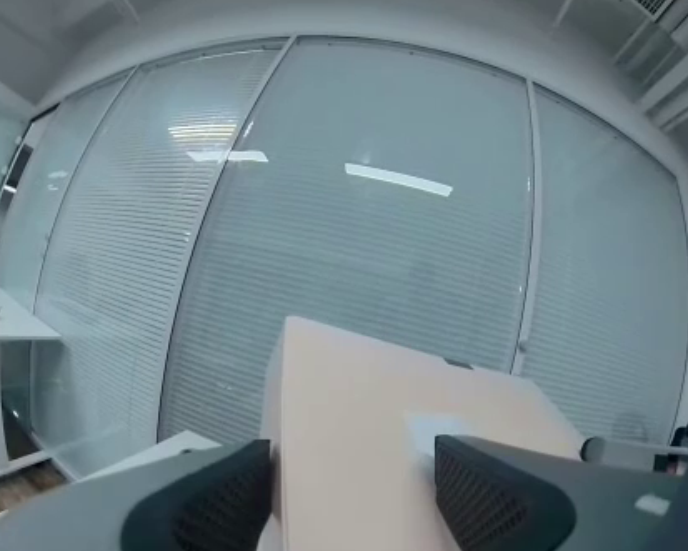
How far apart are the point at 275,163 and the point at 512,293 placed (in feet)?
2.91

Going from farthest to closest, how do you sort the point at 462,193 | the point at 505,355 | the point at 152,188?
the point at 152,188, the point at 462,193, the point at 505,355

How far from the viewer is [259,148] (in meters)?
0.87

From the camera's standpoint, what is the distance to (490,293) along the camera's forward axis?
2.288 feet

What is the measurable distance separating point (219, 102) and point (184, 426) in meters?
1.29

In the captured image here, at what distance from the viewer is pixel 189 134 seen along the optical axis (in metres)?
0.93

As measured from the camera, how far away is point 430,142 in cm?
82.9

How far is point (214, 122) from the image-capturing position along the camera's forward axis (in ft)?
3.05

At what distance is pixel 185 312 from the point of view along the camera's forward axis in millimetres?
757

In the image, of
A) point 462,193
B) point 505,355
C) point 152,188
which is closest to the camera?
point 505,355

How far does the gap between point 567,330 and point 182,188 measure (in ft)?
4.76

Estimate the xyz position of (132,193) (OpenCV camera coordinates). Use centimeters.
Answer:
(-89.2, -37.9, 89.6)

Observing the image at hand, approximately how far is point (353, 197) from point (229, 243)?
42.8cm

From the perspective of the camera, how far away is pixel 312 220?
789mm

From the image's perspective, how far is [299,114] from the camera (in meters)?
0.90

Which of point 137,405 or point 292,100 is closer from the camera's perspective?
point 137,405

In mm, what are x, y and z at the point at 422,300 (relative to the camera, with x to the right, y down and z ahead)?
(228, 70, 710)

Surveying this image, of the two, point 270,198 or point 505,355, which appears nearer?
point 505,355

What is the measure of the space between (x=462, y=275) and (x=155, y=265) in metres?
1.04

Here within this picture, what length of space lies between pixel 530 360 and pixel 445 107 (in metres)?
0.96

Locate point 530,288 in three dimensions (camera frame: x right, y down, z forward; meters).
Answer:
(0.582, 0.024, 0.676)

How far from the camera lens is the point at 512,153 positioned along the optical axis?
2.637ft
